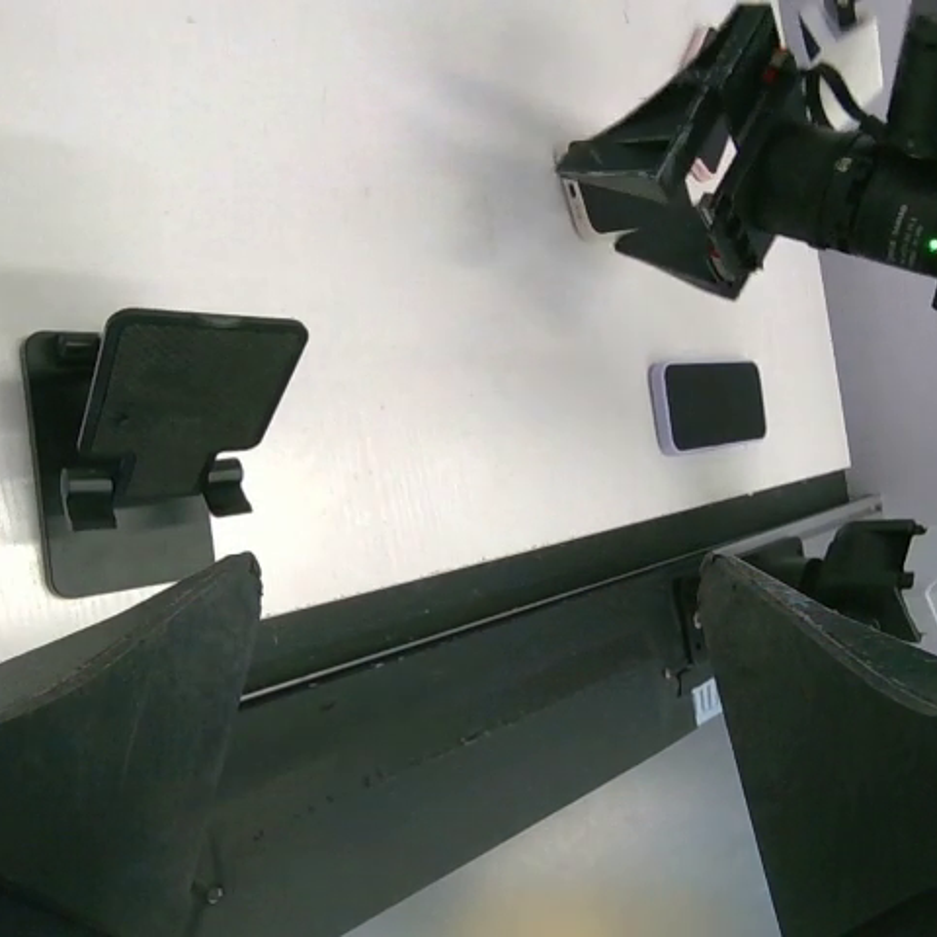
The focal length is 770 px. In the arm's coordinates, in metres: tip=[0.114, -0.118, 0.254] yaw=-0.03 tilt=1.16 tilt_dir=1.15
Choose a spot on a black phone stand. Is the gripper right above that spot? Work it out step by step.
Black phone stand: at (137, 405)
Where the gripper would land: (115, 573)
Error right in the image ≈ -0.021 m (measured parallel to the ground, though from here the point appears right of the landing spot)
Error up in the image ≈ 0.055 m
Image right, in the arm's axes = (cos(yaw), sin(yaw)) = (cos(-0.03), sin(-0.03)) = (1.000, -0.030)
Image up, in the arm's axes = (-sin(yaw), cos(yaw)) = (0.030, 1.000)
Move = error right * image right + error up * image up = -0.021 * (1.000, -0.030) + 0.055 * (0.030, 1.000) = (-0.019, 0.056) m
New position = tip + move = (0.114, -0.118) + (-0.019, 0.056) = (0.095, -0.062) m
Length of the move = sqrt((-0.019)^2 + 0.056^2) = 0.059 m
Lined up (within 0.02 m)? 0.059 >= 0.02, so no
